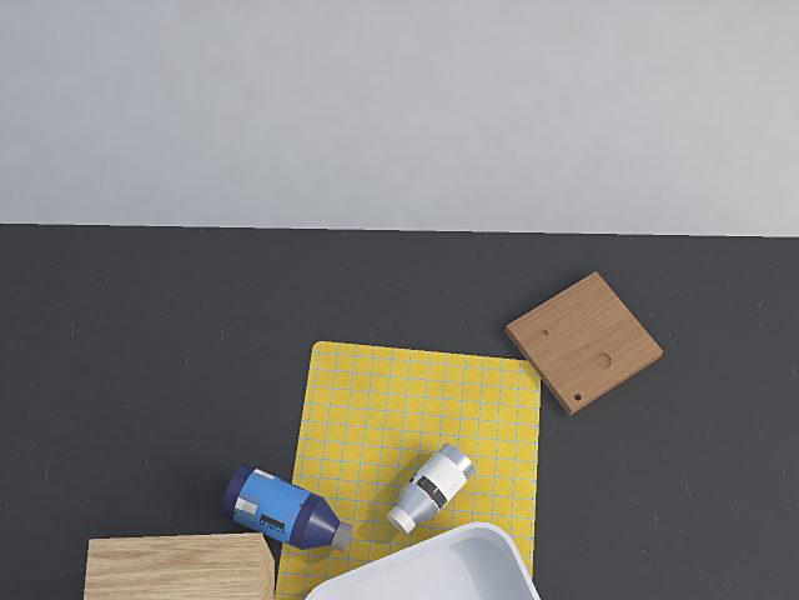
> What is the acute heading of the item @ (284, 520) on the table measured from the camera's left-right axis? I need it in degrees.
23 degrees
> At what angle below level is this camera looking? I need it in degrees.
63 degrees
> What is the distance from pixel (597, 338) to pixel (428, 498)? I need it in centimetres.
28.7cm
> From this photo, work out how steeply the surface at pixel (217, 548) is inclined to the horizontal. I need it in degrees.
0 degrees
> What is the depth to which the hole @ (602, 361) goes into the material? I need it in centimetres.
0.4cm
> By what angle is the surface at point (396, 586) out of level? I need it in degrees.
0 degrees
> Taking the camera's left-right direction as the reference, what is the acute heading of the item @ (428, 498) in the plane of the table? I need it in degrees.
47 degrees
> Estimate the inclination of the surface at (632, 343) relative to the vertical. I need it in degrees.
90 degrees
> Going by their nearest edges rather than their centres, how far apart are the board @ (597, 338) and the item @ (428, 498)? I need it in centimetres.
13.6cm
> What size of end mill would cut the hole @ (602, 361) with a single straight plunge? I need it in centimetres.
2.0cm
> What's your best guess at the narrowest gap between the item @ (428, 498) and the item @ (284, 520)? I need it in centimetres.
3.8cm
